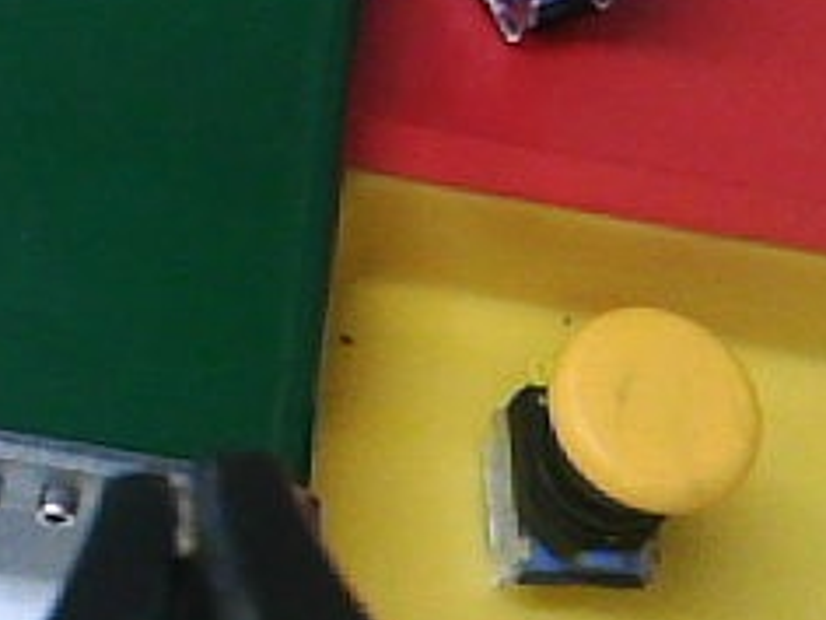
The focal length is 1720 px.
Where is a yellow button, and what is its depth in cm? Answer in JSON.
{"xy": [652, 401], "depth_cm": 31.0}
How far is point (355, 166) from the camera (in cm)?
37.5
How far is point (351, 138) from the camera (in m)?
0.379
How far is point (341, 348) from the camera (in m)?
0.389
